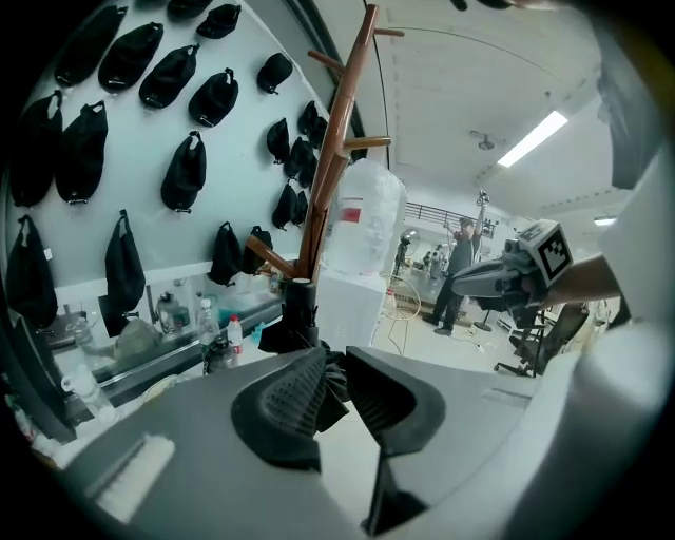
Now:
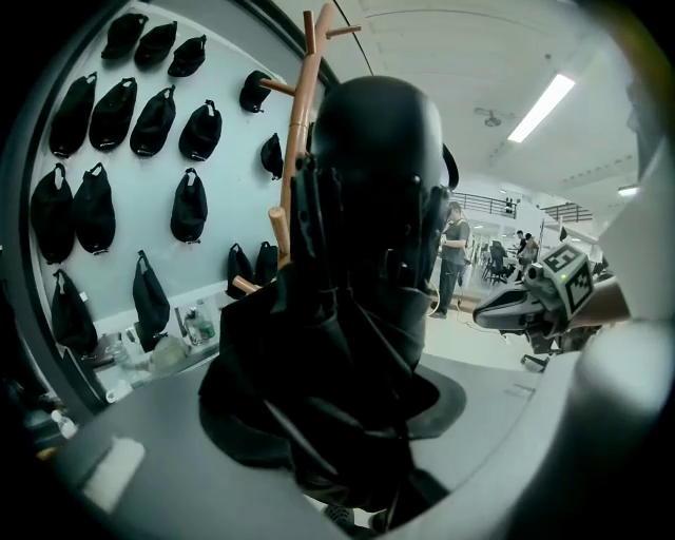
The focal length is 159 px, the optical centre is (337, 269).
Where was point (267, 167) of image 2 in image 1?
[271, 149]
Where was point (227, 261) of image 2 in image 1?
[215, 239]
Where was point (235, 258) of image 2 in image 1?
[225, 238]
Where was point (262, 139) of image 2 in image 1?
[270, 121]
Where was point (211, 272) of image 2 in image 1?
[195, 249]
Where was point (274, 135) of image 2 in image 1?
[283, 120]
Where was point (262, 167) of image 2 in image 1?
[266, 148]
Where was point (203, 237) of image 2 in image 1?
[194, 208]
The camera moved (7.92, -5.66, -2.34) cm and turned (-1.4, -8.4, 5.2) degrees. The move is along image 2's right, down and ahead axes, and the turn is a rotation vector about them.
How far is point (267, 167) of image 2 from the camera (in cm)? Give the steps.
Same point in image 1: (271, 149)
Lens distortion: too large to triangulate
Depth by eye ≈ 70.3 cm
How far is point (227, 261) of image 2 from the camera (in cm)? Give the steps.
Same point in image 1: (215, 239)
Lens distortion: too large to triangulate
Depth by eye ≈ 65.9 cm
